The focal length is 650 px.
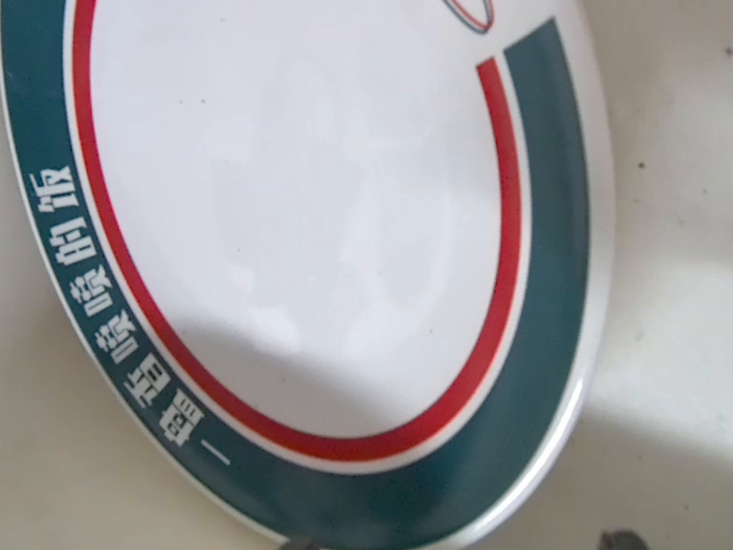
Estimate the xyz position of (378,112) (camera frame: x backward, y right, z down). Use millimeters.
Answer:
(-129, 3, -31)

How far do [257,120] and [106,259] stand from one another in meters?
0.074

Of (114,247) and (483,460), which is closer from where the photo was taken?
(483,460)

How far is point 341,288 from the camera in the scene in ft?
0.506

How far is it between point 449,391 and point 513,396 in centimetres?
1.7

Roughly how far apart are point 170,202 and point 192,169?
14mm

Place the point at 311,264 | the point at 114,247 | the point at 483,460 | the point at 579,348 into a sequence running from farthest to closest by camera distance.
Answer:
the point at 114,247, the point at 311,264, the point at 483,460, the point at 579,348

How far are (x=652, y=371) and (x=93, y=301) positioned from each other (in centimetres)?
16.0

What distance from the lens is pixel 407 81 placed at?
0.122 m

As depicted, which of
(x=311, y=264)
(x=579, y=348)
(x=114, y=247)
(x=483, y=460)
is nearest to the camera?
(x=579, y=348)

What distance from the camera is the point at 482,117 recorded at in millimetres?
112

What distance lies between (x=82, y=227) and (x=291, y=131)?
0.085 m

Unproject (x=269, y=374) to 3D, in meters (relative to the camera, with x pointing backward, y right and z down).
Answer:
(-0.178, -0.023, 0.023)

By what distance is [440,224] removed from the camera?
5.05 inches

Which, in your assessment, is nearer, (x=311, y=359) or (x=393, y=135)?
(x=393, y=135)

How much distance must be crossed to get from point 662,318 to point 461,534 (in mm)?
59

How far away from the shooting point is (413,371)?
145 mm

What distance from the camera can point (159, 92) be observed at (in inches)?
6.71

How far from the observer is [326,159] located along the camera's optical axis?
0.473ft

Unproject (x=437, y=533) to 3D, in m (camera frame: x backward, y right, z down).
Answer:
(-0.143, 0.016, 0.051)

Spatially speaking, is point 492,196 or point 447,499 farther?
point 447,499

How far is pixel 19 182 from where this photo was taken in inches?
8.21

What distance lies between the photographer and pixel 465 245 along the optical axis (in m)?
0.126
